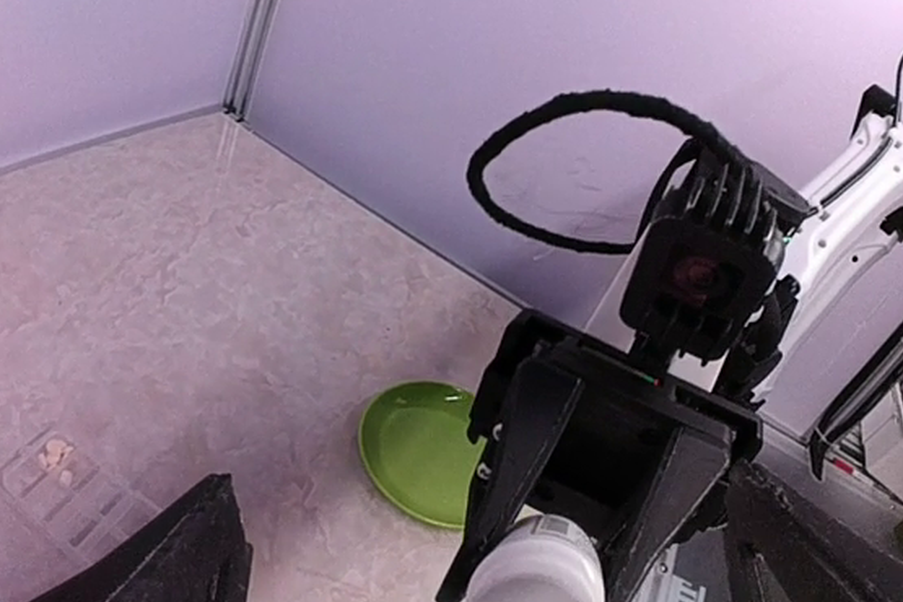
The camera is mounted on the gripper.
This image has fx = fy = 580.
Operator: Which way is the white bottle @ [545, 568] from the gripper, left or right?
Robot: Right.
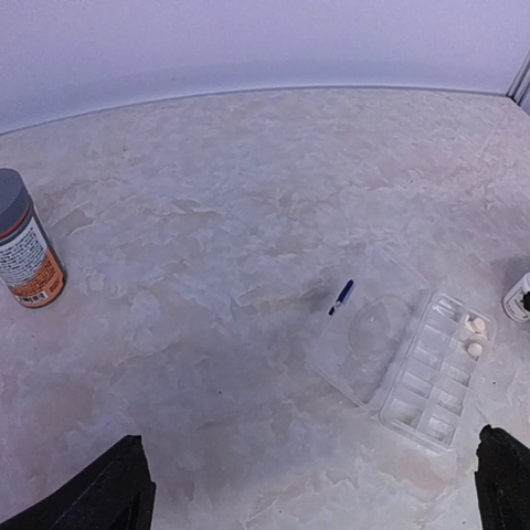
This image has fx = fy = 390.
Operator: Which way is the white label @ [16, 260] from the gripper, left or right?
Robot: Left.
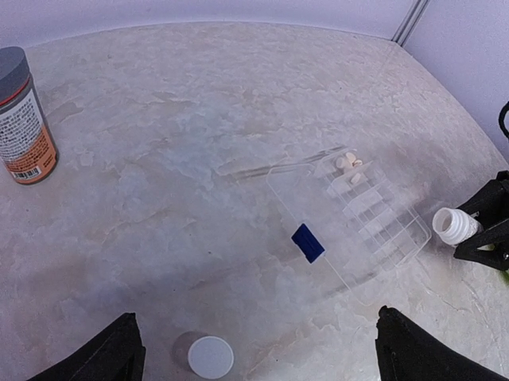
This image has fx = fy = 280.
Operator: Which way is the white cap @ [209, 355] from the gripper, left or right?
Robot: Left.
